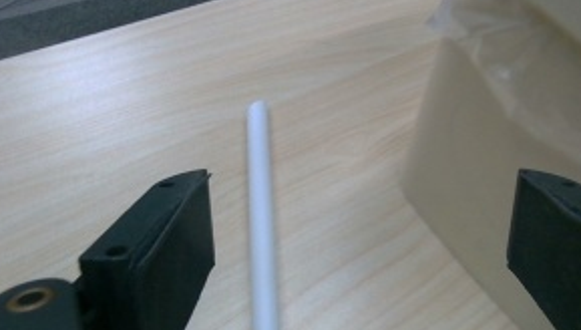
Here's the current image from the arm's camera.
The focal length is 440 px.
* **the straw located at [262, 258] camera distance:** 21.4 centimetres.
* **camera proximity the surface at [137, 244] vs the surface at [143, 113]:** The surface at [137, 244].
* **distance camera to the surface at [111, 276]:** 6.7 centimetres.
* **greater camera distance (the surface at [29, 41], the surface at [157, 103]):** The surface at [29, 41].
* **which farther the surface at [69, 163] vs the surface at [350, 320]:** The surface at [69, 163].
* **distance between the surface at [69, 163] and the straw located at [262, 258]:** 12.0 centimetres.
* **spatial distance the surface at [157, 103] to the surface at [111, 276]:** 22.2 centimetres.
